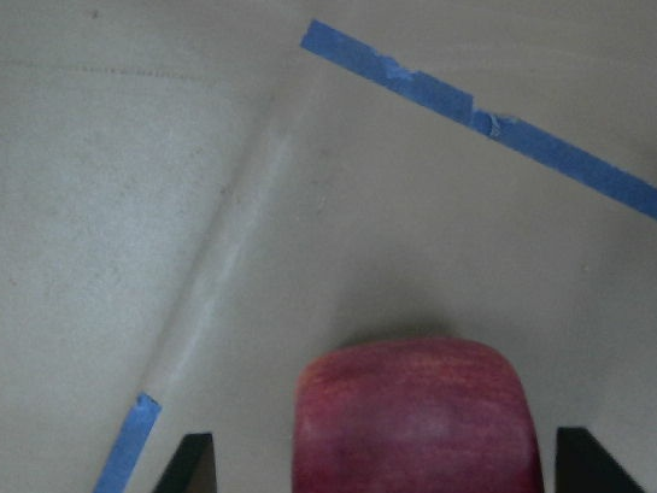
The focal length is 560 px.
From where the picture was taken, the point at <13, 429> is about 20 cm away.
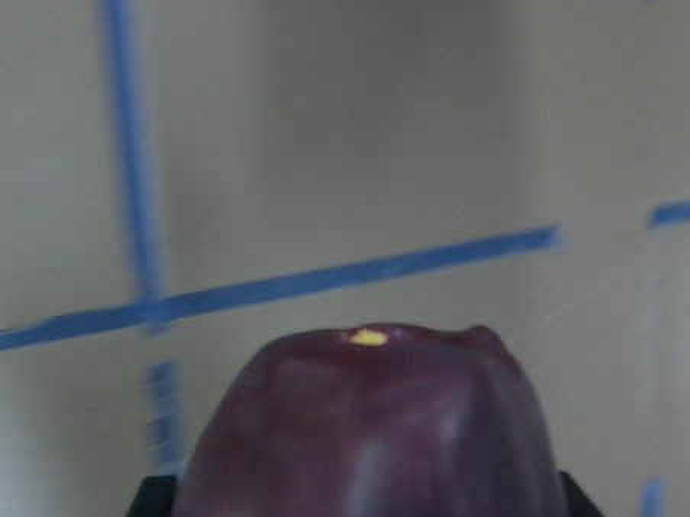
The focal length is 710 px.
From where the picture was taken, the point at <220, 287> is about 29 cm away.
